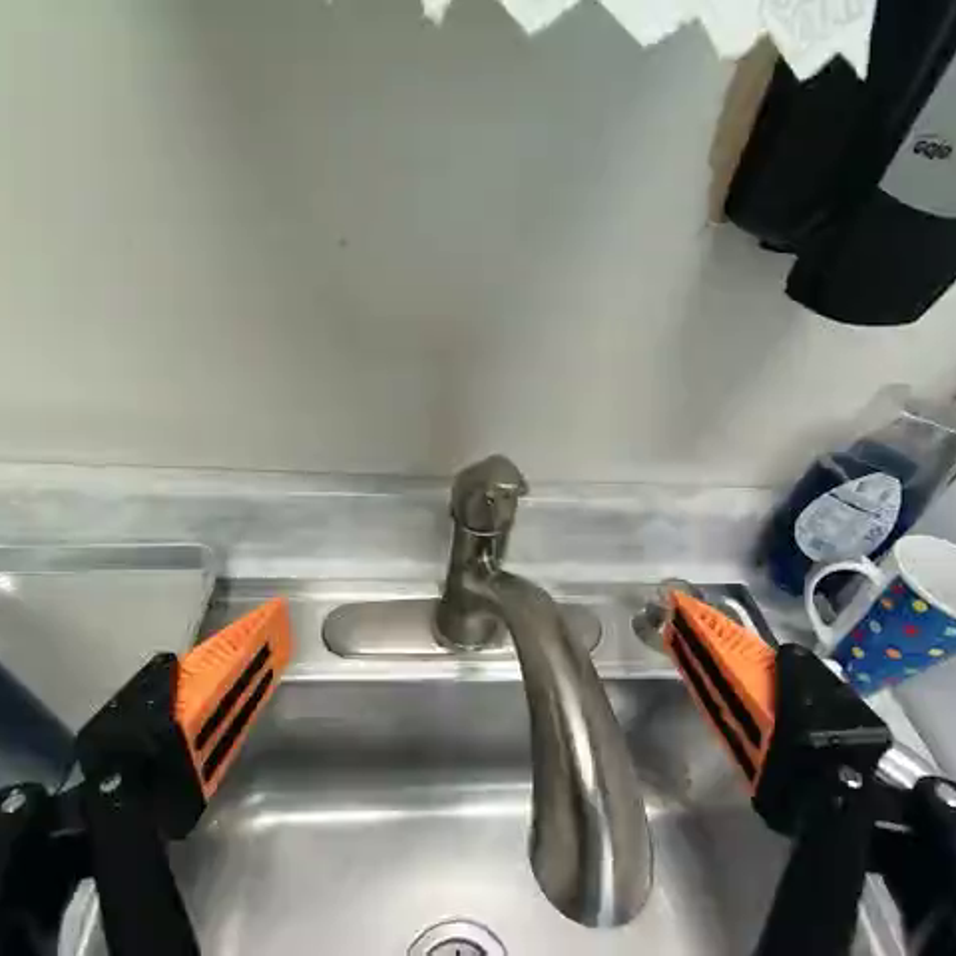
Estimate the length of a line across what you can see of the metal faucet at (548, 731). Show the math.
Real size ≈ 23.5 cm
Endpoints: (454, 484), (622, 922)
Apparent size = √((622 - 454)² + (922 - 484)²) = 469 px
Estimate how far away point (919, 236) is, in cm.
23.2
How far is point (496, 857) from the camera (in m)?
0.496
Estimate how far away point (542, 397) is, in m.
0.404
